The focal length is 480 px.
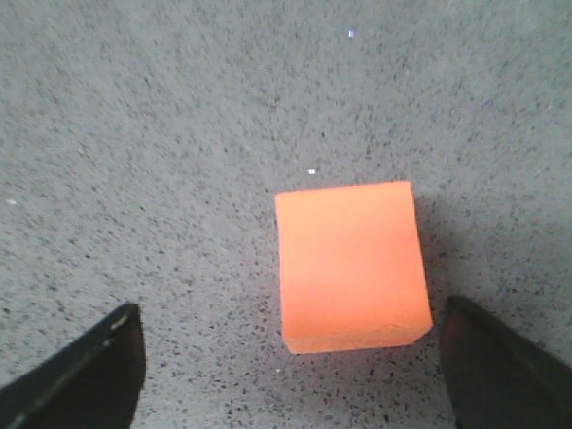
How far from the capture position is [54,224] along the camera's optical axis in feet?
0.928

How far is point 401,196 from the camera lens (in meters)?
0.206

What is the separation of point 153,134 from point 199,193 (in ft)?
0.173

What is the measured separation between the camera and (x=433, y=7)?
321 mm

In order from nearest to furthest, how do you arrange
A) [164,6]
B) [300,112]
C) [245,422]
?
[245,422]
[300,112]
[164,6]

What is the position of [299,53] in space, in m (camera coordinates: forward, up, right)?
(0.316, 0.107, 0.009)

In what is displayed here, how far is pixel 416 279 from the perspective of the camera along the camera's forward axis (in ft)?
0.627

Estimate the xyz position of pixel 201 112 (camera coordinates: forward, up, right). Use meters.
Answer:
(0.304, 0.065, -0.053)

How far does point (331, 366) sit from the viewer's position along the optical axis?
240mm

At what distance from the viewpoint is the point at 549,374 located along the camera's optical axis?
0.080 meters

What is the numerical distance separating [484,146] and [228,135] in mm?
153

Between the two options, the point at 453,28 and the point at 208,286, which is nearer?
the point at 208,286

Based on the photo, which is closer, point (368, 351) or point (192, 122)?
point (368, 351)

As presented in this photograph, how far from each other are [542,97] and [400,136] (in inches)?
3.49

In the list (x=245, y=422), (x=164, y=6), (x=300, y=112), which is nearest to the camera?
(x=245, y=422)

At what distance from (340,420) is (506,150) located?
17.5 centimetres

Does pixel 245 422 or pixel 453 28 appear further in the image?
pixel 453 28

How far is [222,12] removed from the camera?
0.336 m

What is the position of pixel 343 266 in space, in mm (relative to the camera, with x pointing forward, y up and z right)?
(196, -21, 24)

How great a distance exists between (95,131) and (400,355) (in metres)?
0.225

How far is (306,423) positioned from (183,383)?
6.4 centimetres

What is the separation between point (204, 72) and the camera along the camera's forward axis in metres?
0.316

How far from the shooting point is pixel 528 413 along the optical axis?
0.078 metres
